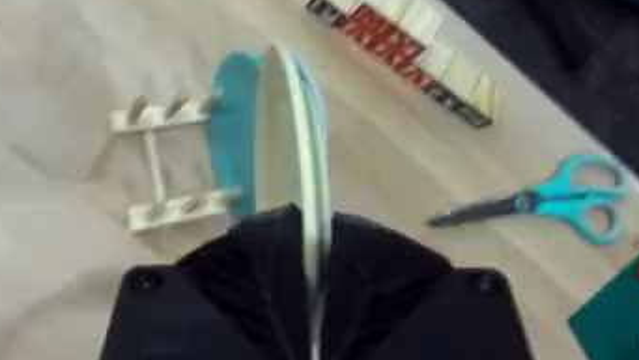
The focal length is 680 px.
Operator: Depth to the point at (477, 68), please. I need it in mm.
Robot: 594
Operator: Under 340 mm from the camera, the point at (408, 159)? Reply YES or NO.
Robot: NO
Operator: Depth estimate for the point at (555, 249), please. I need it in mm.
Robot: 602
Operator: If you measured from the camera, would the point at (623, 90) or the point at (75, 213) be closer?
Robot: point at (75, 213)
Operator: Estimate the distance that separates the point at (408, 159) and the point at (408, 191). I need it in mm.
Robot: 26
